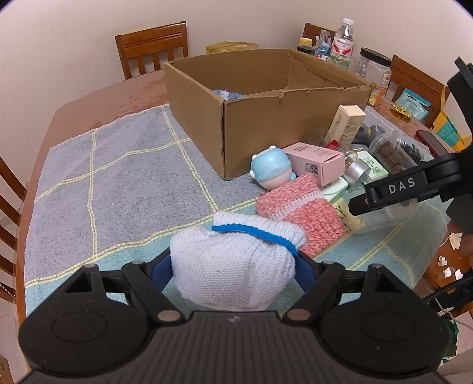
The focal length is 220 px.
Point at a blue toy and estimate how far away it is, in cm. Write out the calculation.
Position in the image: (271, 168)
Endpoints: (252, 177), (288, 159)
Size in the image = sqrt((288 - 252)^2 + (177 - 159)^2) = 40 px
Actual size: about 4.6 cm
Distance from the camera = focal length * actual size / size in the image = 220 * 4.6 / 40 = 25.3 cm
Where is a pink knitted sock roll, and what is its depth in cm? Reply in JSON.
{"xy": [298, 201], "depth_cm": 20.4}
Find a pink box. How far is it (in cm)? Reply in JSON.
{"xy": [325, 163], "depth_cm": 21.1}
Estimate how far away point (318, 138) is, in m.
0.302
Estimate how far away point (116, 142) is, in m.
0.327
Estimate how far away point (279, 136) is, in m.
0.254
